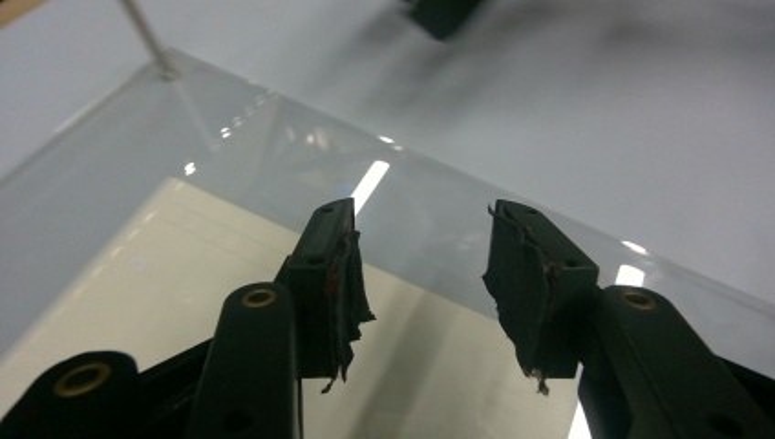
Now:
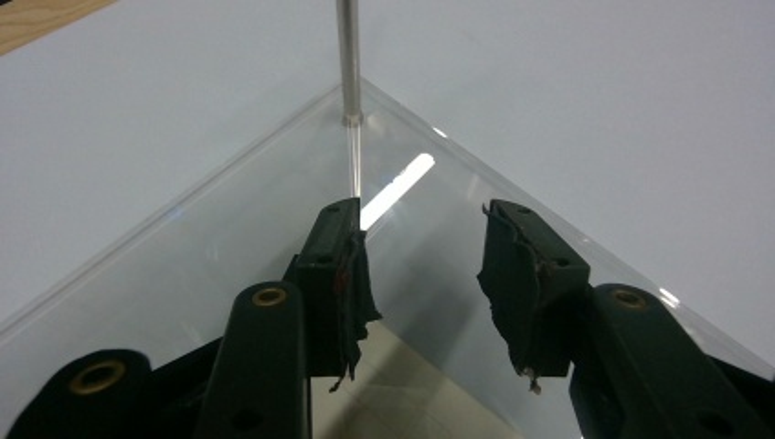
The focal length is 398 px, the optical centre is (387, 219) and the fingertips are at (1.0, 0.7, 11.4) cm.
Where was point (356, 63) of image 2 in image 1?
[156, 35]
